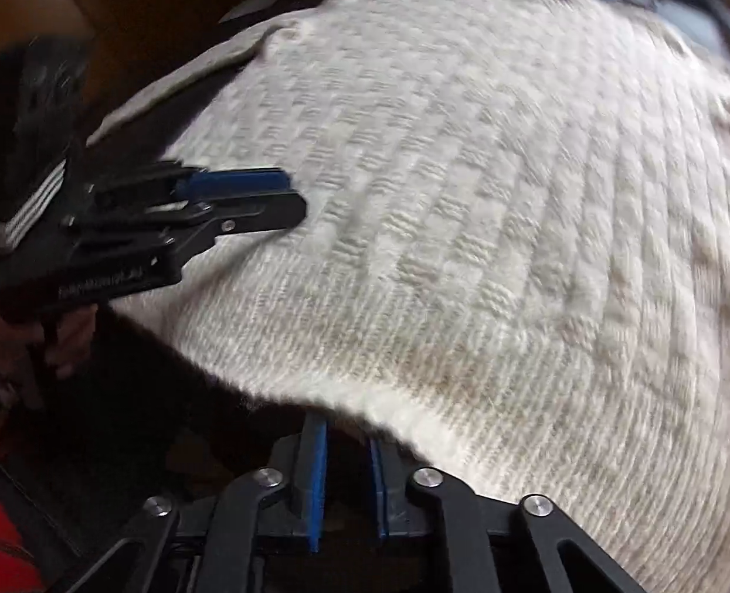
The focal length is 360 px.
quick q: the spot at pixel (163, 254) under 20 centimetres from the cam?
Yep

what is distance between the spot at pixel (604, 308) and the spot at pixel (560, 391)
Straight line: 3.8 centimetres.

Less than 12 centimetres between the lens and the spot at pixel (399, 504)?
Yep

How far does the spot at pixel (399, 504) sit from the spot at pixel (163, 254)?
Close to 11.2 centimetres.

